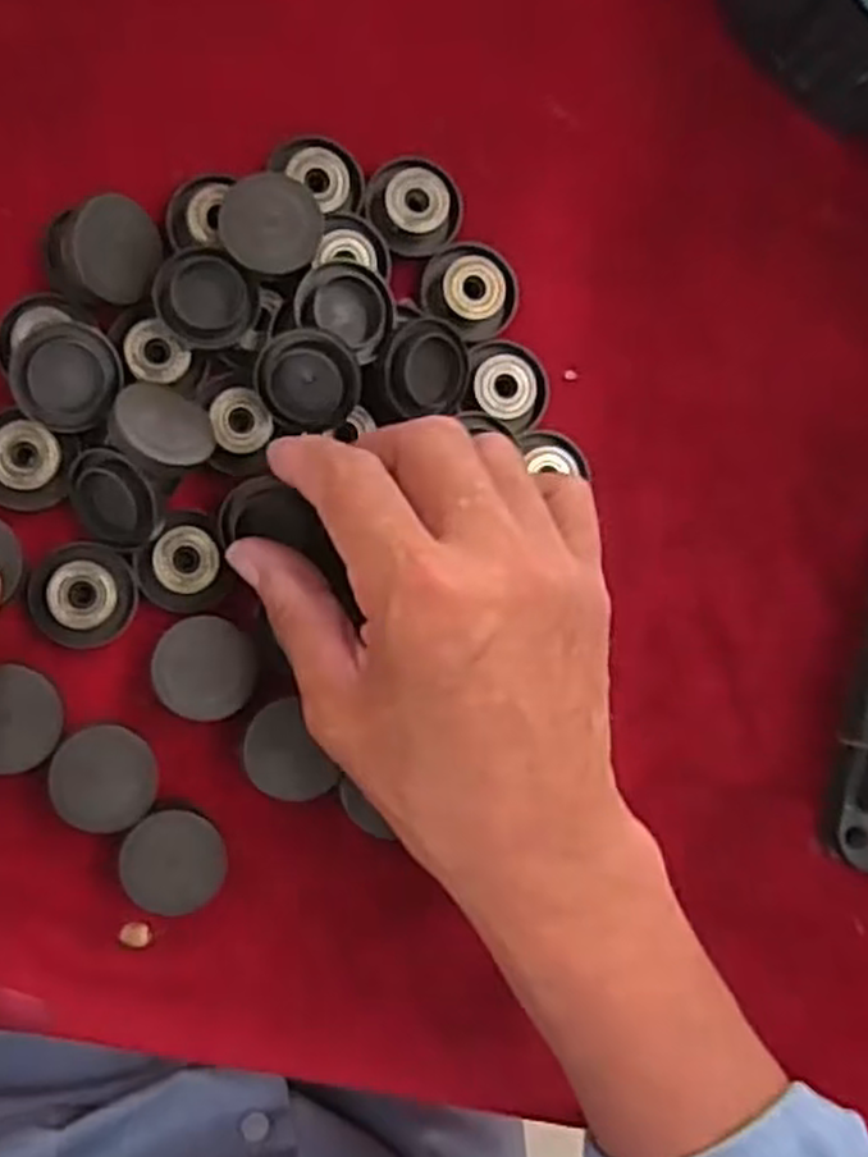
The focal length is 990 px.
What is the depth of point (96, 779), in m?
0.30
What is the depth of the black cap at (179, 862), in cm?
31.3
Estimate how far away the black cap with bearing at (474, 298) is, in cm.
33.6
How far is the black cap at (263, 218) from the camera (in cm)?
31.7
